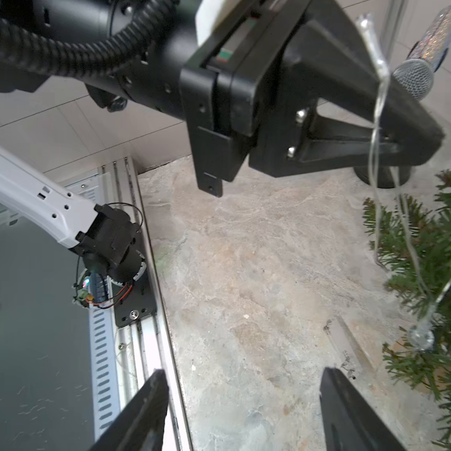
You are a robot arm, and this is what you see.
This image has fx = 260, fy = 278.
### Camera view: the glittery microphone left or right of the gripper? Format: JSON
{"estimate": "right"}

